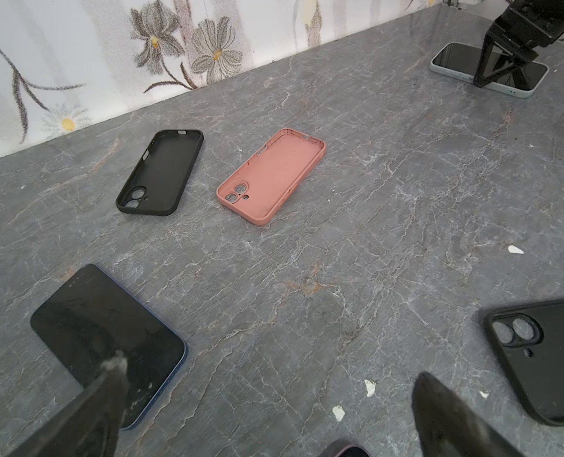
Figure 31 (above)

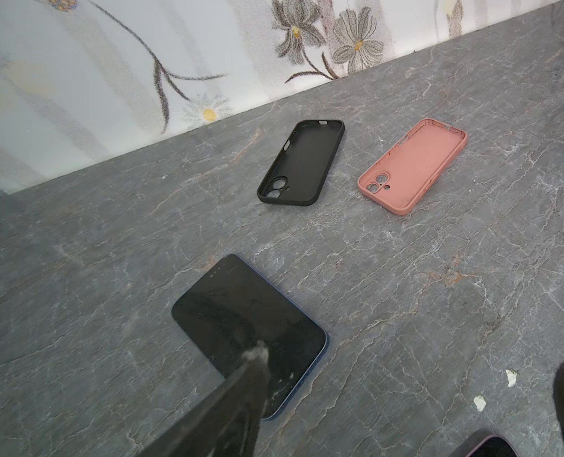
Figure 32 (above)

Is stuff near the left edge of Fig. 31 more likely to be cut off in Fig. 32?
no
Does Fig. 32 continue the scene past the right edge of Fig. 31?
no
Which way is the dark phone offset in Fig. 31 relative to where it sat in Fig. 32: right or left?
left
